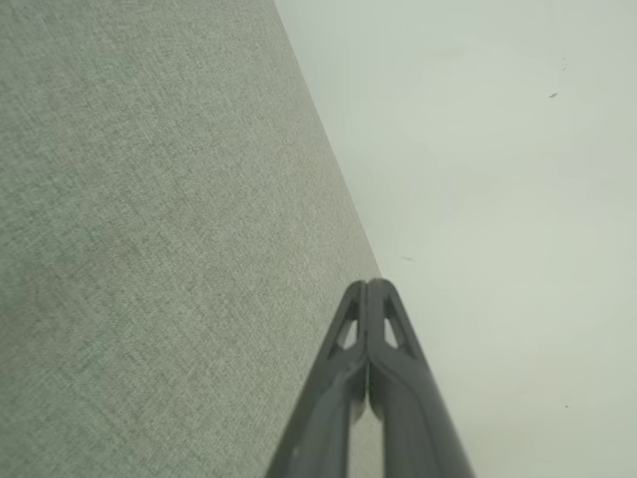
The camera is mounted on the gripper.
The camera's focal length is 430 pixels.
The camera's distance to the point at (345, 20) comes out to 526 mm.
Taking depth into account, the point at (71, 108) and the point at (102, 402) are 120 mm apart.
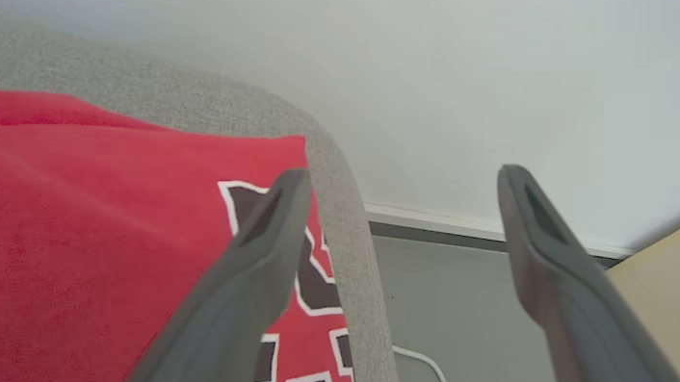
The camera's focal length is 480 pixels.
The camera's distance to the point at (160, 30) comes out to 410 mm.
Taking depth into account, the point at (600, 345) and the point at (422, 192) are 532 mm apart.
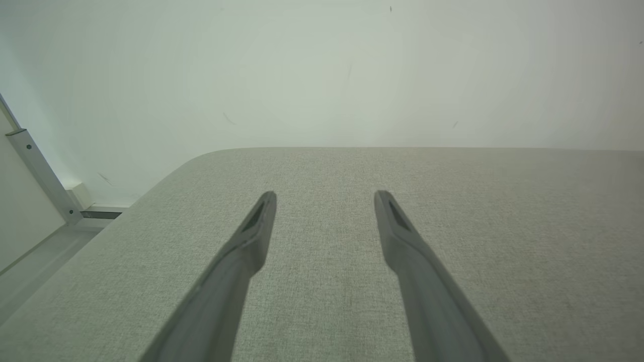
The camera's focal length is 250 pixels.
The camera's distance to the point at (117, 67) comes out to 607 mm.
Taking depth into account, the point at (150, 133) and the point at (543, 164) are 923 mm apart.
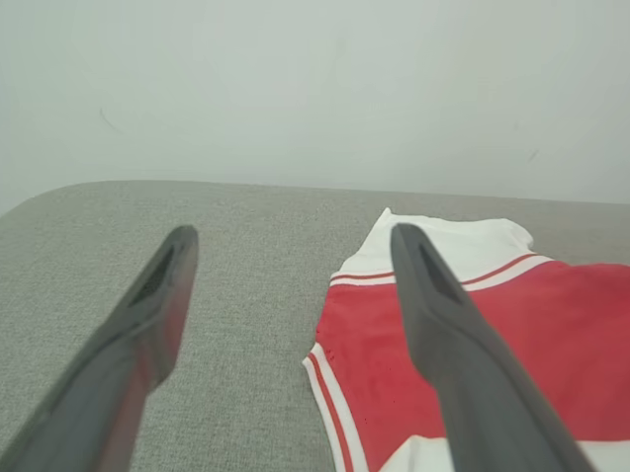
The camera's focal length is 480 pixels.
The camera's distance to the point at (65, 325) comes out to 302 mm.
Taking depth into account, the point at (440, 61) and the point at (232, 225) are 378 mm apart.
